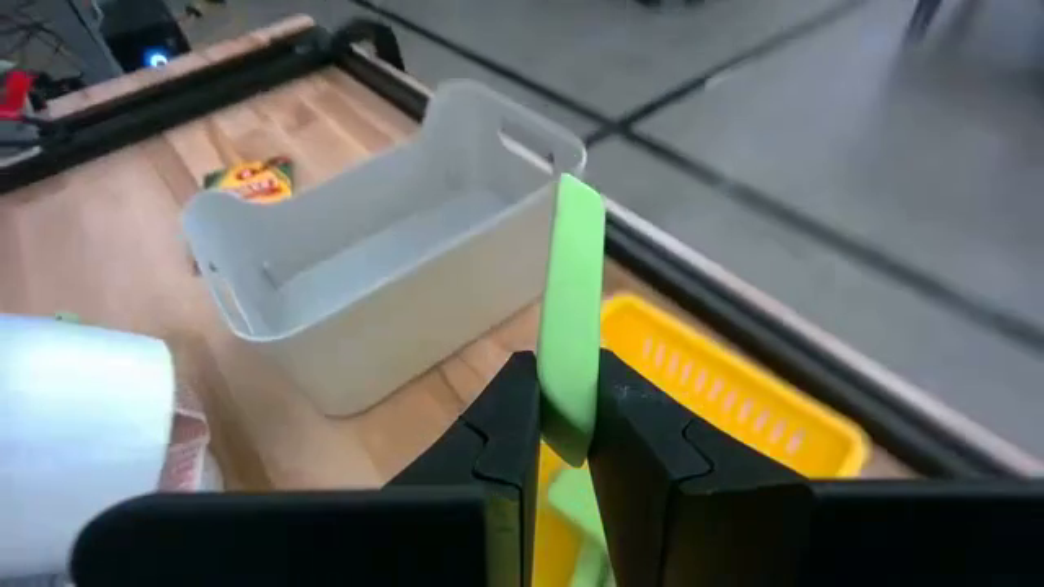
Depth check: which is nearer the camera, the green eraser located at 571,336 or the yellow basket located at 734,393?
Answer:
green eraser
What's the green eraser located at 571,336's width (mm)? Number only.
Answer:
11
